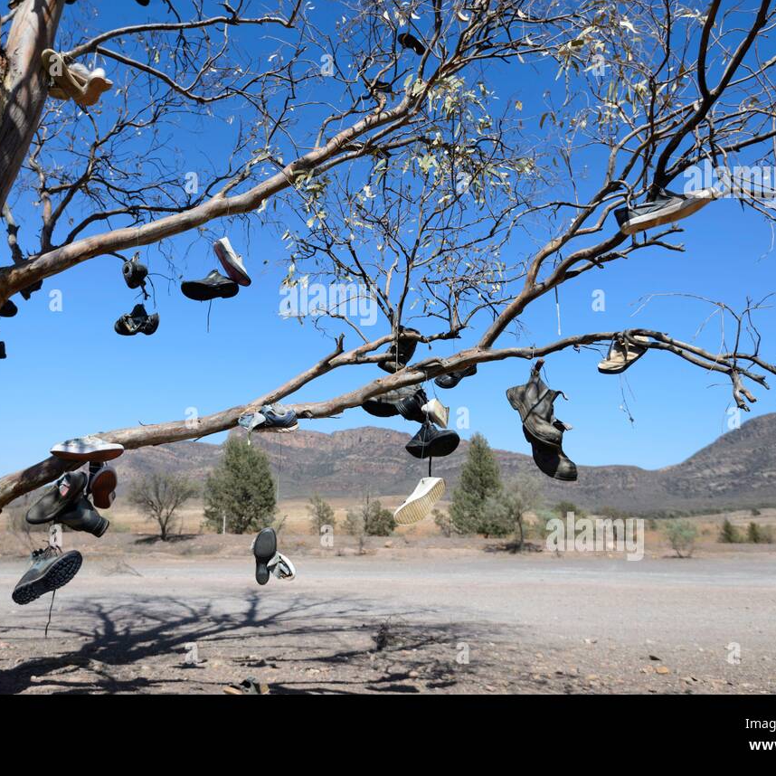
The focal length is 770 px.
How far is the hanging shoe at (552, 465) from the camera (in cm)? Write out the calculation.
Edges: (532, 458), (577, 469)
True size parallel to the image plane ≈ 28.1 cm
Size in the image = √((577 − 532)² + (469 − 458)²) = 46 px
Distance from the camera = focal length × true size ÷ size in the image = 770 × 28.1 ÷ 46 = 470.4 cm
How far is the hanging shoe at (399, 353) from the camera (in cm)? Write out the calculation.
Edges: (414, 329), (388, 372)
True size parallel to the image plane ≈ 35.3 cm
Size in the image = √((414 − 388)² + (372 − 329)²) = 50 px
Distance from the camera = focal length × true size ÷ size in the image = 770 × 35.3 ÷ 50 = 543.6 cm
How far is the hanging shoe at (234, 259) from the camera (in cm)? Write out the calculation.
Edges: (219, 238), (244, 286)
True size parallel to the image plane ≈ 36.6 cm
Size in the image = √((244 − 219)² + (286 − 238)²) = 54 px
Distance from the camera = focal length × true size ÷ size in the image = 770 × 36.6 ÷ 54 = 521.9 cm
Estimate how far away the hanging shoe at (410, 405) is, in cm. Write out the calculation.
Edges: (417, 386), (417, 423)
True size parallel to the image plane ≈ 24.7 cm
Size in the image = 423 − 386 = 37 px
Distance from the camera = focal length × true size ÷ size in the image = 770 × 24.7 ÷ 37 = 514.0 cm
